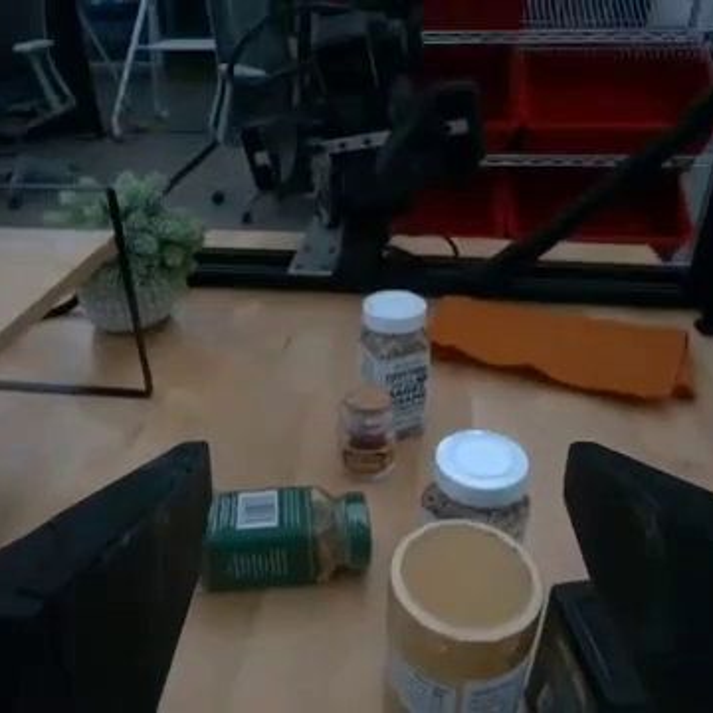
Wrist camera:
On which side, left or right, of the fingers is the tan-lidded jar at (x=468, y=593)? Right
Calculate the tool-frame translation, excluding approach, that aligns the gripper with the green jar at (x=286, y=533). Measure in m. 0.037 meters to the left; 0.155 meters down
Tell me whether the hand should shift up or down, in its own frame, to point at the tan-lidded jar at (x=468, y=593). Down
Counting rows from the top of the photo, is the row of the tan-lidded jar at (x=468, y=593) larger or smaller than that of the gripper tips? Larger
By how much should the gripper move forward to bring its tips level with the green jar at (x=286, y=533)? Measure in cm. About 20.6 centimeters
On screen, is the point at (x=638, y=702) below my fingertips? Yes
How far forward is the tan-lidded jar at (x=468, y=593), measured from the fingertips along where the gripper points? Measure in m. About 0.102 meters
